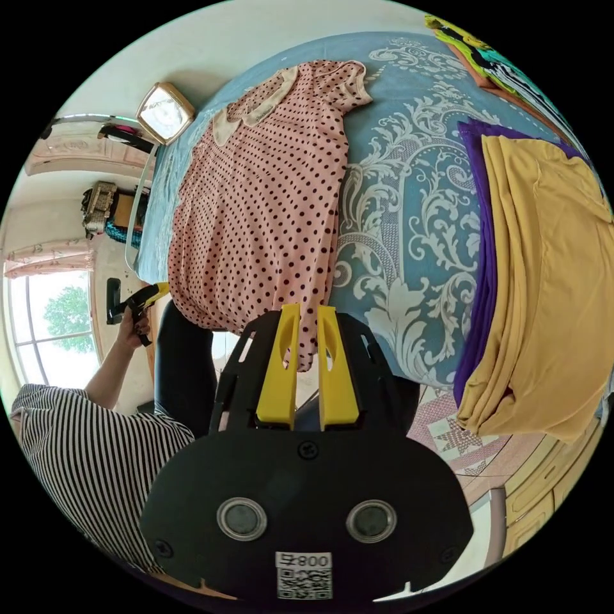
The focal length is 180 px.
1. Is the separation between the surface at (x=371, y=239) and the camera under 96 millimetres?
no
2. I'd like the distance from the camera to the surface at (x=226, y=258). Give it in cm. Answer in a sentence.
From the viewpoint of this photo, the surface at (x=226, y=258) is 34.5 centimetres away.
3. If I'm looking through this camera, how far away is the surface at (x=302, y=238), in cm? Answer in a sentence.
The z-distance from the camera to the surface at (x=302, y=238) is 25.0 centimetres.
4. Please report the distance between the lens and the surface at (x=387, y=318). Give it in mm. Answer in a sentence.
Looking through the camera, the surface at (x=387, y=318) is about 206 millimetres away.
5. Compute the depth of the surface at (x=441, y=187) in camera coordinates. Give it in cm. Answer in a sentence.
From where the picture was taken, the surface at (x=441, y=187) is about 15.7 centimetres away.
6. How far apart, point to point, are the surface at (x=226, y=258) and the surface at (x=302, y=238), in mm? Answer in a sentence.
The actual distance between the surface at (x=226, y=258) and the surface at (x=302, y=238) is close to 188 millimetres.
